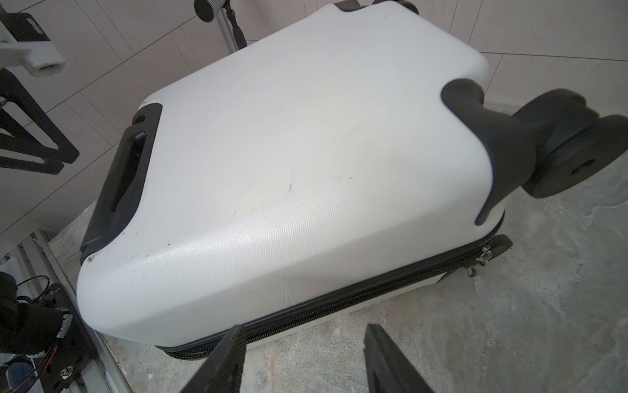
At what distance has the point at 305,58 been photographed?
221 mm

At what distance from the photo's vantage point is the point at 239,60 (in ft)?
0.869

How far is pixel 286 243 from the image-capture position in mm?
134

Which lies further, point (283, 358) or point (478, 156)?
point (283, 358)

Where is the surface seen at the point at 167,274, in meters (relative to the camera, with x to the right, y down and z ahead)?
(-0.090, 0.041, 0.144)

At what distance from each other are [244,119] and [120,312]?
0.164m

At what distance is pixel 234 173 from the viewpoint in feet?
0.533

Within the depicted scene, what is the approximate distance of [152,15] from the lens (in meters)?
0.576

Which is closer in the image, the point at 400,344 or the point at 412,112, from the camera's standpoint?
the point at 412,112

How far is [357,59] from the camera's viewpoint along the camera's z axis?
19.3 cm

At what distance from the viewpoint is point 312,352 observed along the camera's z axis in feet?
0.927

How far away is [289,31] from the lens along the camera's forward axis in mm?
266

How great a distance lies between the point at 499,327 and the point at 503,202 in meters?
0.198

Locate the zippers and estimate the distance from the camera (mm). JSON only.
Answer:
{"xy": [340, 305], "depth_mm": 187}

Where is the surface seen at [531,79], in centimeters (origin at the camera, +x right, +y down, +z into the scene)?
(40.7, -21.5, 39.6)

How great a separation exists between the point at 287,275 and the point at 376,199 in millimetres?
73

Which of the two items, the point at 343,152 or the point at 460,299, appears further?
the point at 460,299

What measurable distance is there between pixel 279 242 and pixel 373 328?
0.069 metres
